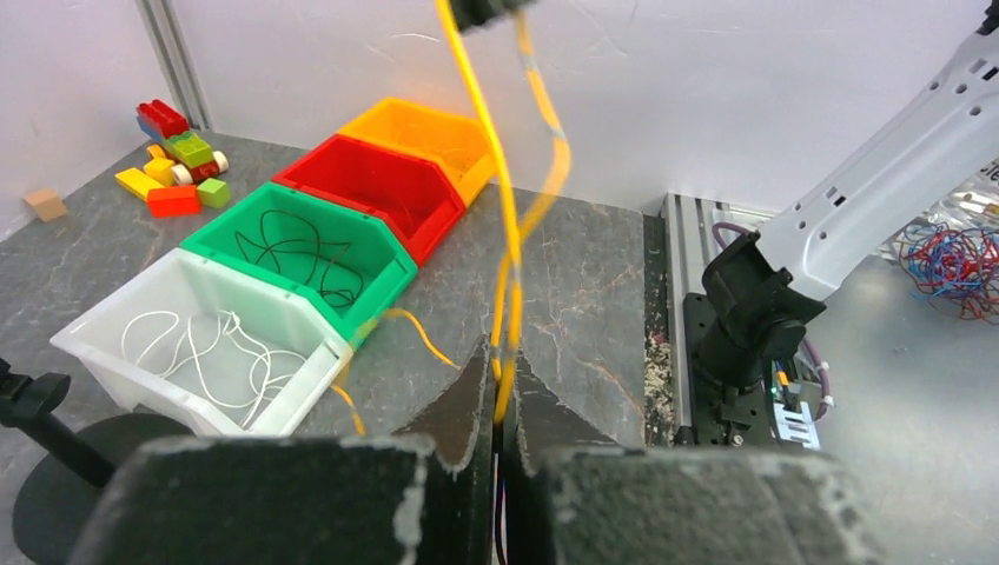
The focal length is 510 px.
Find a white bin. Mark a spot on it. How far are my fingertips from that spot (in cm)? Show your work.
Where the fingertips would meet: pixel (499, 349), depth ≈ 14.9 cm
White bin: pixel (189, 287), depth ≈ 46.0 cm
Forward = object depth - fingertip depth = 46.0 - 14.9 = 31.1 cm
Right of the fingertips ≈ -28.9 cm
Down from the fingertips ≈ -1.5 cm
Straight-line distance = √(forward² + right² + down²) = √(31.1² + (-28.9)² + (-1.5)²) = 42.5 cm
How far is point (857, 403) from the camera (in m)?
0.50
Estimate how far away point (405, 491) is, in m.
0.03
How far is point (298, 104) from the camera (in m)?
0.74
